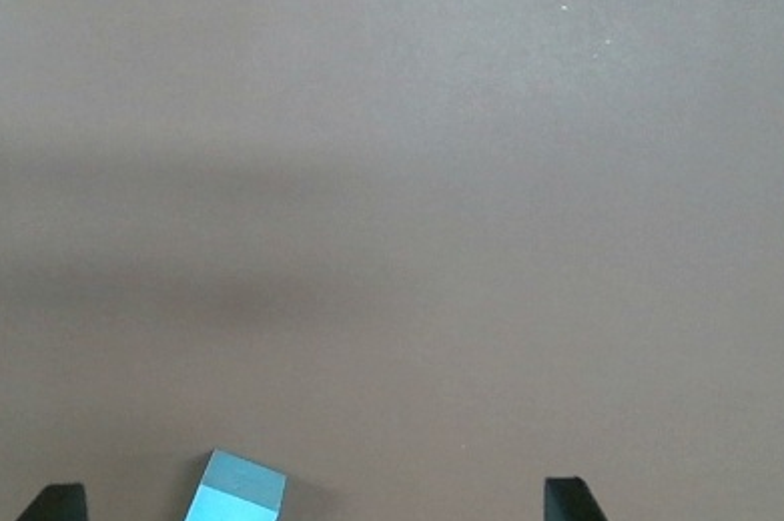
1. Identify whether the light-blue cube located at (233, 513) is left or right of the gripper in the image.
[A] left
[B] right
[A] left
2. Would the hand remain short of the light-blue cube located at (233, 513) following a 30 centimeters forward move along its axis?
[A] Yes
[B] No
[A] Yes
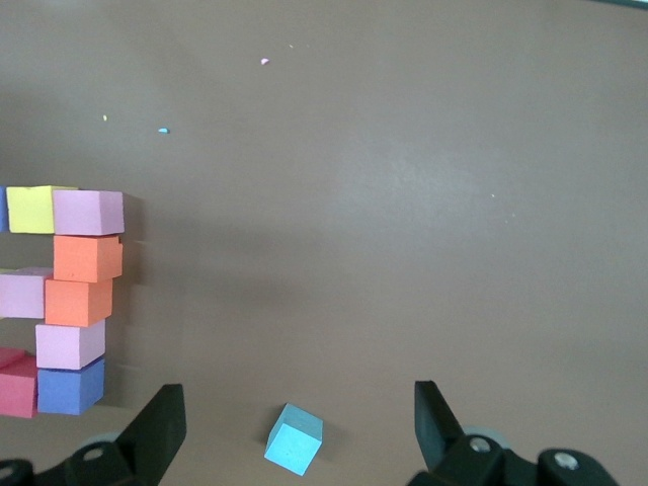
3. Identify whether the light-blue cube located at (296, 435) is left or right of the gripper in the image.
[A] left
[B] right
[A] left
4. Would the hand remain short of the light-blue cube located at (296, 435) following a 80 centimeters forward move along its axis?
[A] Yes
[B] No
[B] No
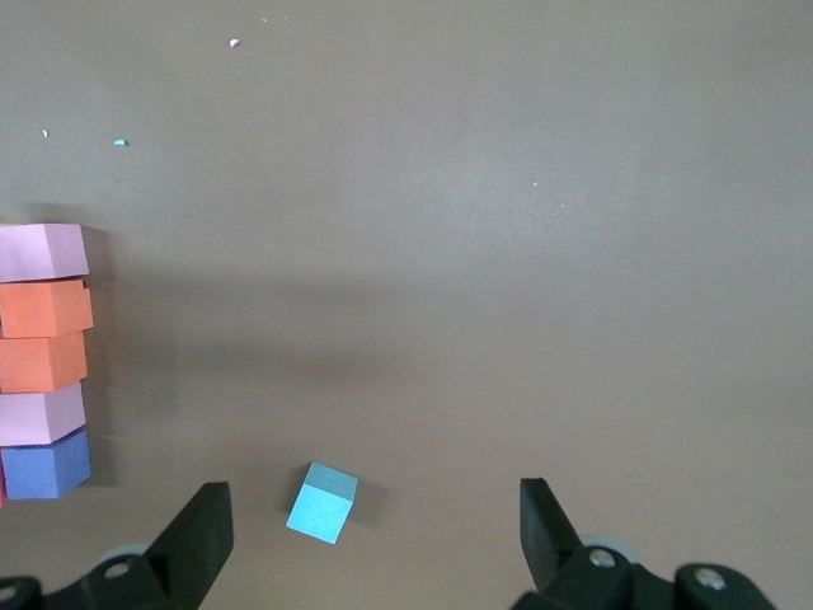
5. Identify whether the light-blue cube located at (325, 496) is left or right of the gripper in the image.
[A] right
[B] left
[B] left
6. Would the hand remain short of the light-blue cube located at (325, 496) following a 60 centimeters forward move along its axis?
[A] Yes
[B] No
[B] No
